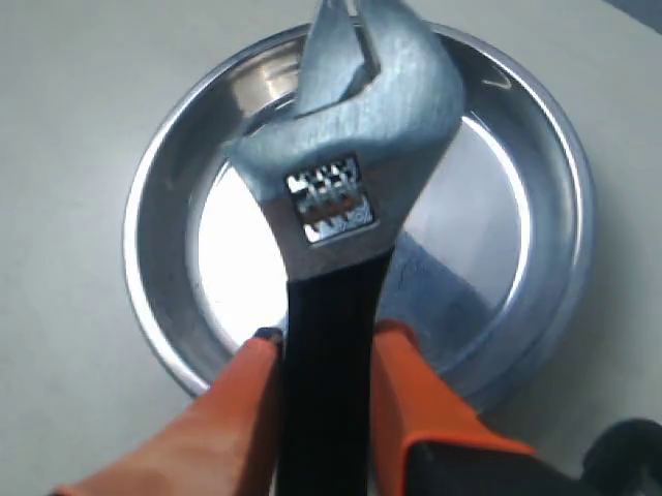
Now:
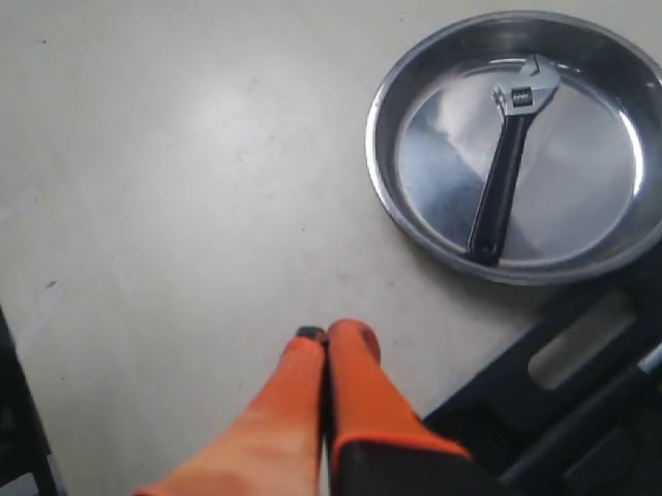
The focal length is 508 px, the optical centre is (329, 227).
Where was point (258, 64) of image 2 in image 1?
out of view
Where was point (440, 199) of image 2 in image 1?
hidden
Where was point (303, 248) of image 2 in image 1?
out of view
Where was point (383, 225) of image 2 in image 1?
hidden
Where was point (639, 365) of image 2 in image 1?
out of view
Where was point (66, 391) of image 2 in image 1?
out of view
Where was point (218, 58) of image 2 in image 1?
out of view
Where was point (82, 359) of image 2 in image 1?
out of view
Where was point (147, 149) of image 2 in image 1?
out of view
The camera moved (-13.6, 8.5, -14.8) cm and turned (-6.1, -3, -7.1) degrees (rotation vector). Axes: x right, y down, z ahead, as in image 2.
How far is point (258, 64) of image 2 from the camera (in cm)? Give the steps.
Same point in image 1: out of view, so can't triangulate
Estimated depth ~ 49.5 cm
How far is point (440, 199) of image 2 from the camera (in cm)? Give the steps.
Same point in image 1: hidden, so can't triangulate
Estimated depth ~ 41.4 cm
